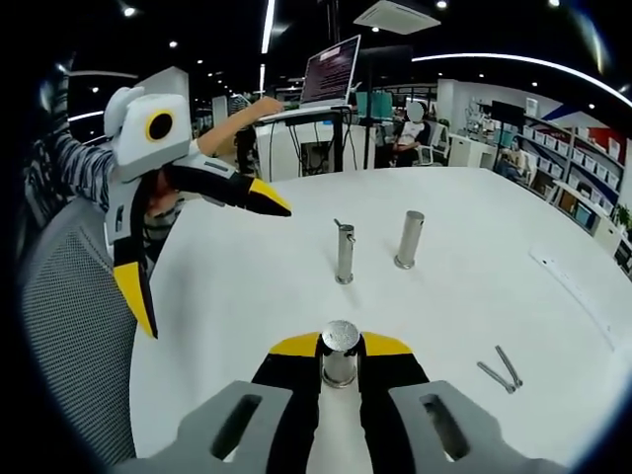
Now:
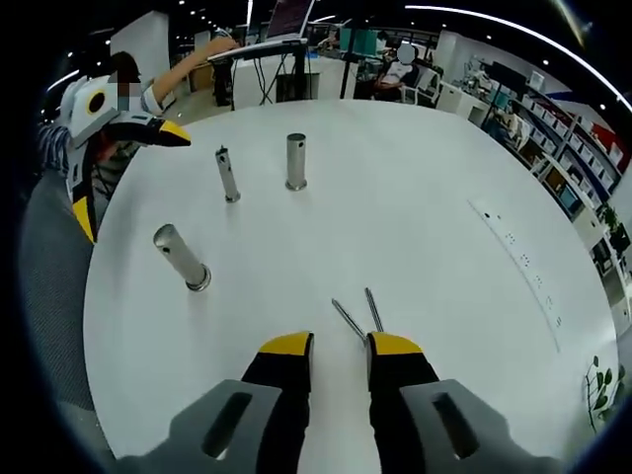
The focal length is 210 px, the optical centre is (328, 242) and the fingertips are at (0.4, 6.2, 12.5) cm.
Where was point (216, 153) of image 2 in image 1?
[340, 229]
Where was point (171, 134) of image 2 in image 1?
[265, 198]
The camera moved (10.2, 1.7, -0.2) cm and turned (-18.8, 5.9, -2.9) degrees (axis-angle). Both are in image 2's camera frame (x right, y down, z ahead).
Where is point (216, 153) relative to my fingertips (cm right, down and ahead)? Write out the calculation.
Match in image 1: (340, 229)
Lens distortion: too large to triangulate
Estimated depth ≈ 16.9 cm
Right of the camera ≈ -10.8 cm
Down from the camera ≈ -8.6 cm
From the fingertips = (right, down, depth) − fingertips = (-10.8, -8.6, 16.9) − (0.4, 6.2, 12.5) = (-11.2, -14.8, 4.4) cm
Between the fingers? no
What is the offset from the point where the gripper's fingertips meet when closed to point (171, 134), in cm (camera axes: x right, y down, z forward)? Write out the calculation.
Match in image 1: (265, 198)
Lens distortion: too large to triangulate
Estimated depth ≈ 16.4 cm
Right of the camera ≈ -17.9 cm
Down from the camera ≈ -12.2 cm
From the fingertips = (right, down, depth) − fingertips = (-17.9, -12.2, 16.4) − (0.4, 6.2, 12.5) = (-18.3, -18.4, 3.9) cm
Between the fingers? no
